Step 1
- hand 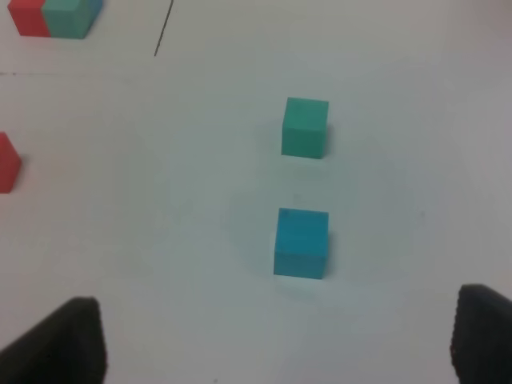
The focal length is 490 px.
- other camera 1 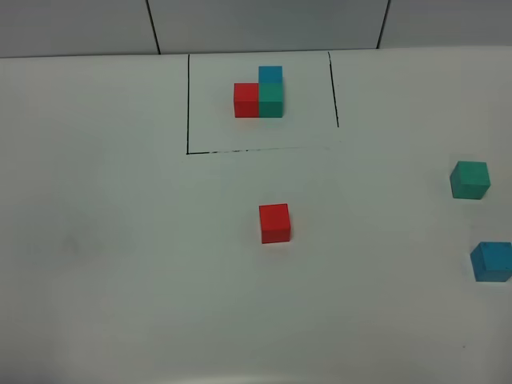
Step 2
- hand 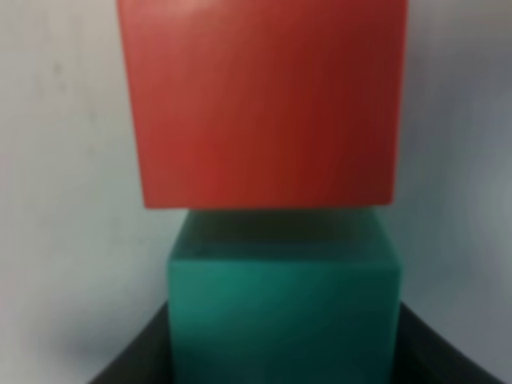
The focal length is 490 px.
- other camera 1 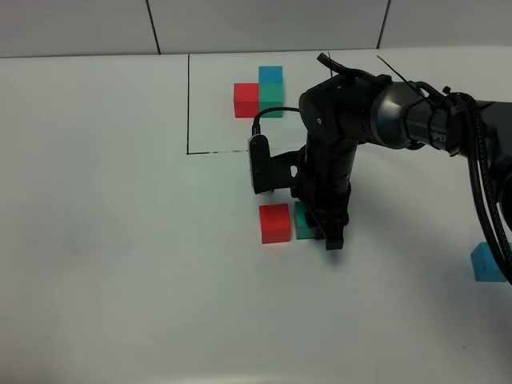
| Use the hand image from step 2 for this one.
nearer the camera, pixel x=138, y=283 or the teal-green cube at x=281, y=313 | The teal-green cube at x=281, y=313 |
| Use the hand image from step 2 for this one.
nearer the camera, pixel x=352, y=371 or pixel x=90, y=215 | Pixel x=352, y=371 |
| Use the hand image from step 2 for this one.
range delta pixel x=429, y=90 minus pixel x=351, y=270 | 2.8 centimetres |
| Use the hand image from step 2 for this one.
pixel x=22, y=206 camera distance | 13.3 centimetres |
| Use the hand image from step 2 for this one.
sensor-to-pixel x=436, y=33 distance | 12.0 centimetres |
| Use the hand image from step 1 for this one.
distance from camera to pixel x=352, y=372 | 36.1 centimetres |
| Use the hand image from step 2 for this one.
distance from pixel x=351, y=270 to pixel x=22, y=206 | 9.0 centimetres |
